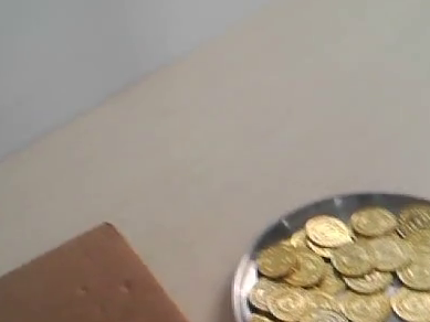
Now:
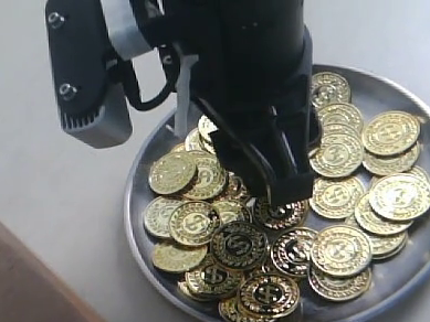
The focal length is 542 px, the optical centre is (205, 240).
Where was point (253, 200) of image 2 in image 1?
[344, 294]
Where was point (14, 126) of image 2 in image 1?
[157, 203]
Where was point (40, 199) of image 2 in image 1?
[167, 262]
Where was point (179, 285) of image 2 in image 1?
out of view
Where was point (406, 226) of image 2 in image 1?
out of view
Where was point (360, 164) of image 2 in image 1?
out of view
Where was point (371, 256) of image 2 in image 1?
out of view
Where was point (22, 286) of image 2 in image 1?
[163, 315]
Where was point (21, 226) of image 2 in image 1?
hidden
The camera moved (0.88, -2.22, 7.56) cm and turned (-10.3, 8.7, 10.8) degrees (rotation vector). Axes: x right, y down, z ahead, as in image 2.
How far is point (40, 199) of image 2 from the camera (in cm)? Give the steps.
In image 1: (167, 262)
Lens distortion: small
Without the rotation = (167, 262) rotated by (10.3, -8.7, -10.8) degrees = (78, 179)
Disparity in x = 78 - 40 = 38 px
Pixels from centre = 78 - 205 = -127 px
Depth = (focal length · move right - pixels from centre · move ahead) / disparity = (542 · 0.88 - (-127) · 7.56) / 38 = (476.96 - (-960.12)) / 38 = 1437.08 / 38 = 37.8 cm
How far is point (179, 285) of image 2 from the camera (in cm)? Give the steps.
In image 1: out of view, so can't triangulate
Depth ≈ 31.7 cm
